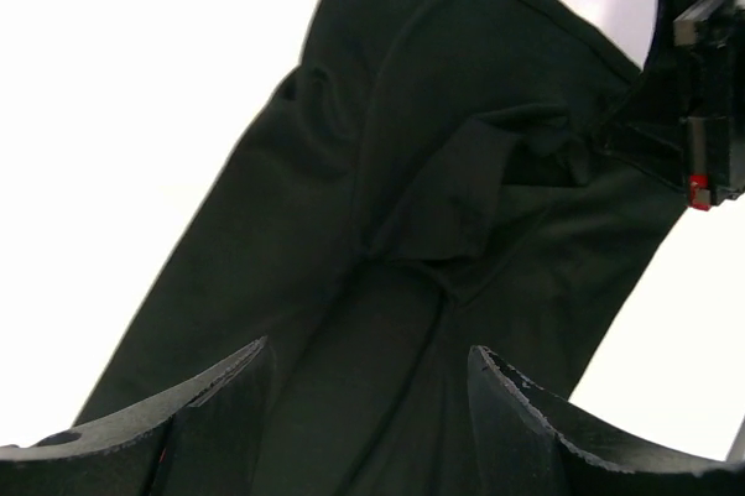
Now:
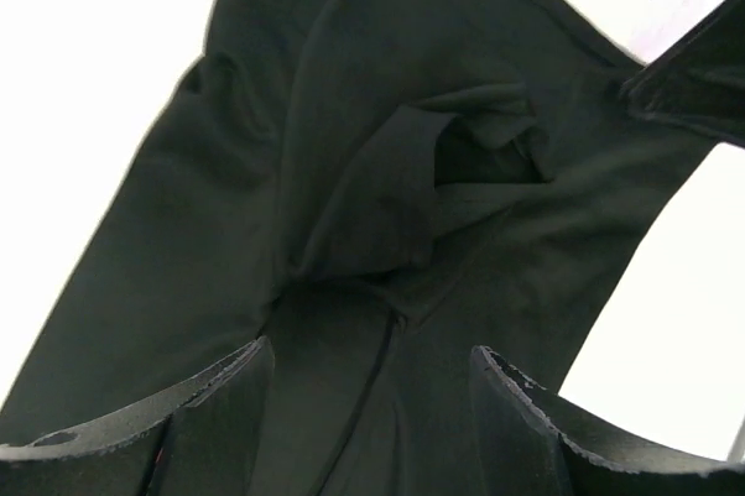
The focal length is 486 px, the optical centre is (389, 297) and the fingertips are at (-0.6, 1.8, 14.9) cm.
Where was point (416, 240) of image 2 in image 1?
[473, 236]
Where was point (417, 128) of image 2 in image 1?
[479, 137]
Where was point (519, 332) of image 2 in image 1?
[551, 318]
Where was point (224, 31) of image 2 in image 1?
[317, 48]
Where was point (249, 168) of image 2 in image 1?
[331, 164]
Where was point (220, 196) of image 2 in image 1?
[305, 186]
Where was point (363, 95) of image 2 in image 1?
[431, 107]
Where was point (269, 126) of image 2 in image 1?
[350, 130]
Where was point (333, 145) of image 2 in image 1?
[403, 148]
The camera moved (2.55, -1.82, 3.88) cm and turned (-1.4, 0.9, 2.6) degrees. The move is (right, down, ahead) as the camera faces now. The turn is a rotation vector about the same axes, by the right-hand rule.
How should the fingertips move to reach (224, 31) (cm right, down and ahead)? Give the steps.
Same point in image 1: (317, 48)
Lens distortion: small
With the camera's turn undone = (317, 48) rotated by (1.4, -0.9, -2.6) degrees = (297, 36)
Parallax in x = 297 - 224 = 73 px
Pixels from centre = 297 - 389 = -92 px
Depth = (focal length · move right - pixels from centre · move ahead) / parallax = (486 · 2.55 - (-92) · 3.88) / 73 = (1239.3 - (-356.96)) / 73 = 1596.26 / 73 = 21.9 cm
Right of the camera ≈ -7.5 cm
Down from the camera ≈ -12.2 cm
Offset = (right, down, depth) - fingertips = (-7.5, -12.2, 21.9) - (-0.6, 1.8, 14.9) = (-6.9, -14.0, 7.0) cm
If I closed now, would that point be between the fingertips? no
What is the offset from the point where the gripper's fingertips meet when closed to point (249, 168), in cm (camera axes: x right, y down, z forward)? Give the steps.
Same point in image 1: (331, 164)
Lens distortion: small
With the camera's turn undone = (331, 164) rotated by (1.4, -0.9, -2.6) degrees = (317, 154)
Parallax in x = 317 - 249 = 68 px
Pixels from centre = 317 - 389 = -72 px
Depth = (focal length · move right - pixels from centre · move ahead) / parallax = (486 · 2.55 - (-72) · 3.88) / 68 = (1239.3 - (-279.36)) / 68 = 1518.66 / 68 = 22.3 cm
Right of the camera = (x - centre x) · depth / focal length = (249 - 389) · 22.3 / 486 = -6.4 cm
Down from the camera = (y - centre y) · depth / focal length = (168 - 297) · 22.3 / 486 = -5.9 cm
Offset = (right, down, depth) - fingertips = (-6.4, -5.9, 22.3) - (-0.6, 1.8, 14.9) = (-5.8, -7.7, 7.4) cm
If I closed now, would that point be between the fingertips? no
